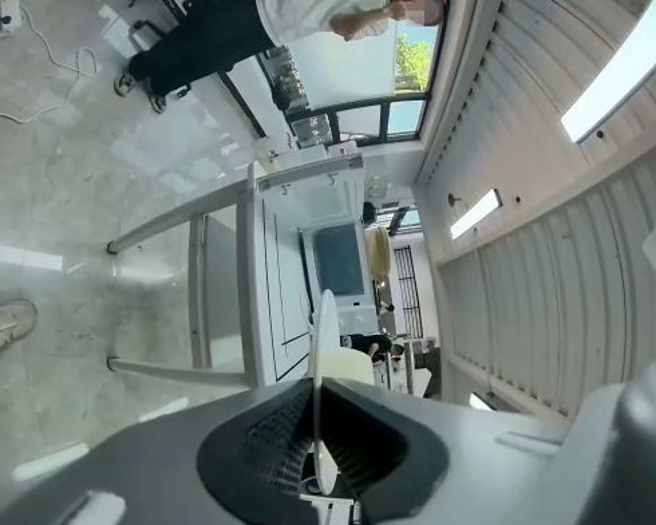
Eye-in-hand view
Please report the distance between the lens and the spot at (247,141). A rough figure will do. Write numbers in words. -> two hundred eight centimetres
What's the camera depth reading for the spot at (431,331)? A rough figure will do. Write numbers in words. -> three hundred seventy-one centimetres
Estimate depth: the spot at (214,311). A rough figure will do. Write numbers in words. -> fifty-one centimetres
Which is at a greater distance from the camera, the spot at (218,111) or the spot at (159,256)? -> the spot at (218,111)
